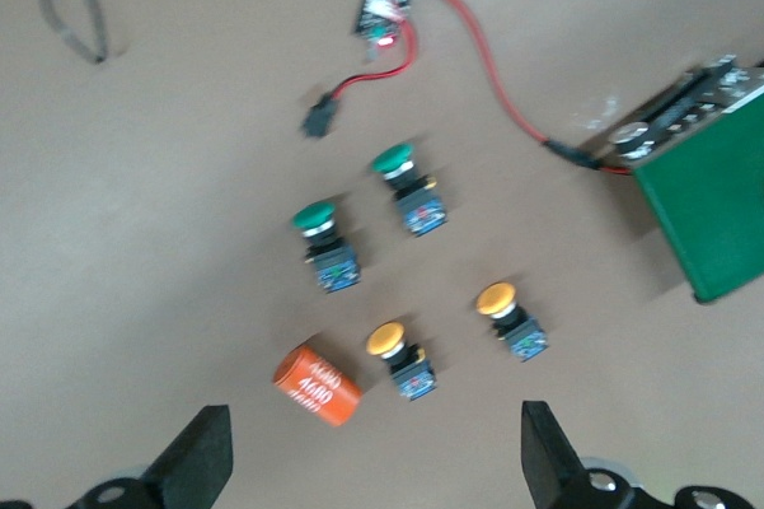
(1) If the end effector travels 20 cm straight along where it's pointed, does it stop short of the orange cylinder at pixel (306, 376)?
Options: Yes | No
Solution: Yes
(2) How far forward must the end effector still travel before its fingertips come level with the green-capped button at pixel (394, 158)?
Options: 16 cm | 27 cm | 10 cm
Solution: 27 cm
(3) Does the TCP fall short of the yellow-capped button at pixel (388, 336) after 80 cm along its heading?
Options: No | Yes
Solution: No
(4) What vertical jog, in the gripper's frame, puts the fingertips in line with the green-capped button at pixel (394, 158)?
Options: 10 cm down | 10 cm up
Solution: 10 cm up
(5) Estimate the left/right move needed to align the gripper with the orange cylinder at pixel (306, 376).
Options: 9 cm right | 9 cm left
Solution: 9 cm left
